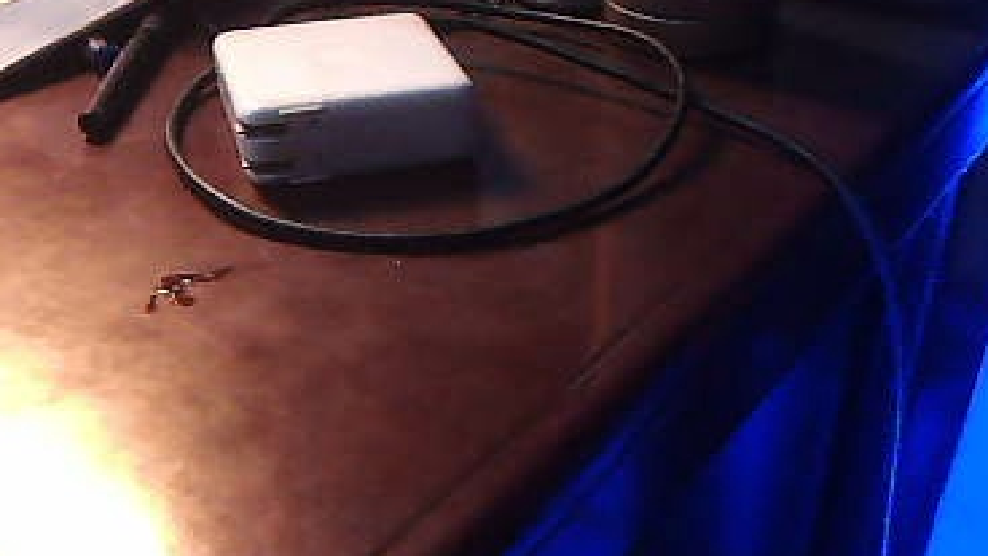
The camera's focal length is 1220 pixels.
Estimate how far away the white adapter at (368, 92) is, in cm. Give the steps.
Physical size ~ 8.0 cm
Edges: (227, 112), (469, 78)
Size in pixels = sqrt((469 - 227)**2 + (112 - 78)**2) = 244 px
Distance = focal length * physical size / size in pixels = 1220 * 8.0 / 244 = 40.0 cm
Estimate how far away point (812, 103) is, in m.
0.467
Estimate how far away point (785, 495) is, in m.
0.743
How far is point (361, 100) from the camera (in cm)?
39.8
